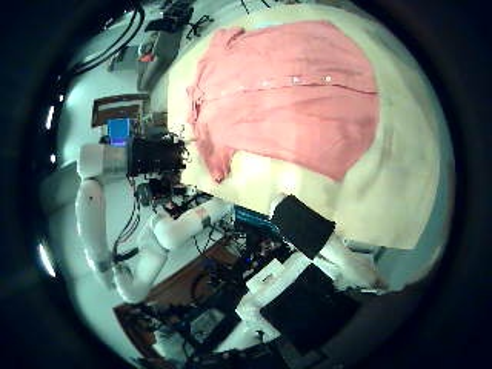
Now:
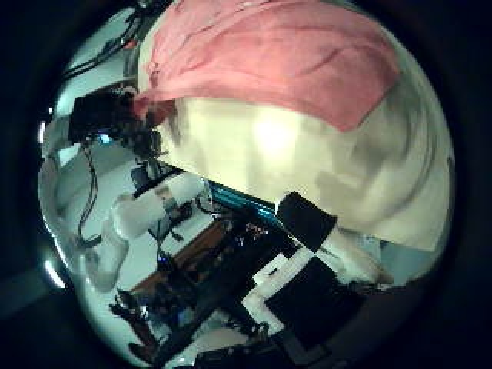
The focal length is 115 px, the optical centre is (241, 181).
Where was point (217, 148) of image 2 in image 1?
[252, 186]
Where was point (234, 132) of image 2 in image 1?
[267, 180]
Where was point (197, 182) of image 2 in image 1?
[225, 206]
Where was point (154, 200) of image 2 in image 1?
[194, 218]
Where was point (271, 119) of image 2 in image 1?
[289, 177]
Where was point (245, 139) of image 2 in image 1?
[273, 185]
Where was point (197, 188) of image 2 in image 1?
[225, 210]
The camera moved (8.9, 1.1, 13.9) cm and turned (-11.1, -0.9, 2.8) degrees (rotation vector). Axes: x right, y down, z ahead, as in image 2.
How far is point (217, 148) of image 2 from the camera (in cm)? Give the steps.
Same point in image 1: (252, 186)
Lens distortion: small
With the camera's turn undone = (252, 186) rotated by (11.1, 0.9, -2.8) degrees = (254, 163)
Shift in x = 254 - 217 = 37 px
Pixels from centre = 254 - 241 = 13 px
Depth = (focal length * move right - pixels from centre * move ahead) / shift = (115 * 8.9 - 13 * 13.9) / 37 = (1023.5 - 180.7) / 37 = 842.8 / 37 = 22.8 cm
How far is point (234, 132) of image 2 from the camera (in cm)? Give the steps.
Same point in image 1: (267, 180)
Lens distortion: small
With the camera's turn undone = (267, 180) rotated by (11.1, 0.9, -2.8) degrees = (269, 156)
Shift in x = 269 - 234 = 35 px
Pixels from centre = 269 - 241 = 28 px
Depth = (focal length * move right - pixels from centre * move ahead) / shift = (115 * 8.9 - 28 * 13.9) / 35 = (1023.5 - 389.2) / 35 = 634.3 / 35 = 18.1 cm
